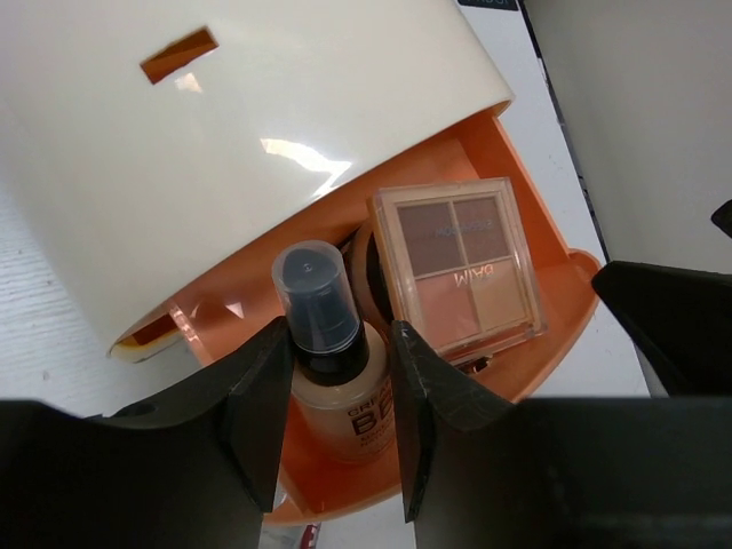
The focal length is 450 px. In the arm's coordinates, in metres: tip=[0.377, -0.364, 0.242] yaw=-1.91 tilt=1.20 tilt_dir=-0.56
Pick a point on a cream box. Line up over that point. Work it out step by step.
Cream box: at (229, 149)
Spot straight below the gripper: (341, 329)
Error right in the picture ≈ -0.044 m
Error up in the picture ≈ 0.047 m
Picture right, in the arm's axes = (cos(yaw), sin(yaw)) = (cos(-1.91), sin(-1.91)) = (-0.333, -0.943)
Picture up, in the arm's axes = (-sin(yaw), cos(yaw)) = (0.943, -0.333)
Move = error right × picture right + error up × picture up = -0.044 × (-0.333, -0.943) + 0.047 × (0.943, -0.333) = (0.059, 0.026) m
Goal = tip + move = (0.377, -0.364) + (0.059, 0.026) = (0.436, -0.338) m
Distance to move = √(0.059² + 0.026²) = 0.064 m
Lined up to begin with (within 0.02 m)? 0.064 ≥ 0.02, so no
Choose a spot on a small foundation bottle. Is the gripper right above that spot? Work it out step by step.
Small foundation bottle: at (332, 395)
Spot straight below the gripper: (341, 329)
Error right in the picture ≈ -0.008 m
Error up in the picture ≈ -0.021 m
Picture right, in the arm's axes = (cos(yaw), sin(yaw)) = (cos(-1.91), sin(-1.91)) = (-0.333, -0.943)
Picture up, in the arm's axes = (-sin(yaw), cos(yaw)) = (0.943, -0.333)
Move = error right × picture right + error up × picture up = -0.008 × (-0.333, -0.943) + (-0.021) × (0.943, -0.333) = (-0.017, 0.015) m
Goal = tip + move = (0.377, -0.364) + (-0.017, 0.015) = (0.360, -0.349) m
Distance to move = √((-0.017)² + 0.015²) = 0.023 m
Lined up (within 0.02 m)? 0.023 ≥ 0.02, so no
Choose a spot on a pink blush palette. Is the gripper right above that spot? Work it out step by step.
Pink blush palette: at (458, 269)
Spot straight below the gripper: (341, 329)
Error right in the picture ≈ 0.046 m
Error up in the picture ≈ 0.026 m
Picture right, in the arm's axes = (cos(yaw), sin(yaw)) = (cos(-1.91), sin(-1.91)) = (-0.333, -0.943)
Picture up, in the arm's axes = (-sin(yaw), cos(yaw)) = (0.943, -0.333)
Move = error right × picture right + error up × picture up = 0.046 × (-0.333, -0.943) + 0.026 × (0.943, -0.333) = (0.009, -0.052) m
Goal = tip + move = (0.377, -0.364) + (0.009, -0.052) = (0.386, -0.416) m
Distance to move = √(0.009² + (-0.052)²) = 0.053 m
Lined up (within 0.02 m)? 0.053 ≥ 0.02, so no
